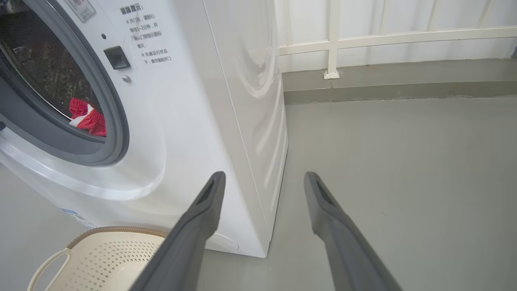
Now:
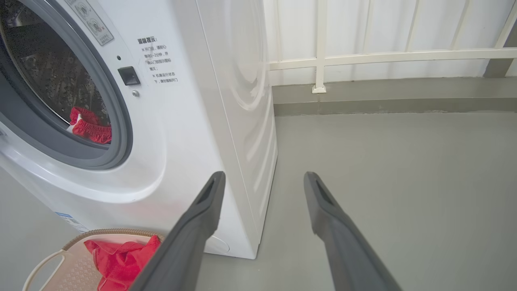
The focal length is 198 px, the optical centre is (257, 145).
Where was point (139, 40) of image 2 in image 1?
[122, 10]
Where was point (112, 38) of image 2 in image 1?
[93, 11]
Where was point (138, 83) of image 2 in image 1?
[128, 66]
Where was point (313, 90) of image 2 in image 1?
[325, 76]
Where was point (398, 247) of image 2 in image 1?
[422, 245]
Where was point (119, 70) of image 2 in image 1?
[106, 51]
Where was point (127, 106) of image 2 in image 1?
[119, 95]
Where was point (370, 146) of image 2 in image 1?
[388, 135]
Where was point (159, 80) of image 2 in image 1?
[149, 60]
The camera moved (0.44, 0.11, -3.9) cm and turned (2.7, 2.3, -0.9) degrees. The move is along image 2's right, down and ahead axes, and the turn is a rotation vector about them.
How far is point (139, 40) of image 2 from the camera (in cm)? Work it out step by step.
Match in image 1: (122, 10)
Lens distortion: too large to triangulate
Depth ≈ 19.2 cm
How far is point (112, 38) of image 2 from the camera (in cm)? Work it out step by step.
Match in image 1: (93, 11)
Lens distortion: too large to triangulate
Depth ≈ 21.4 cm
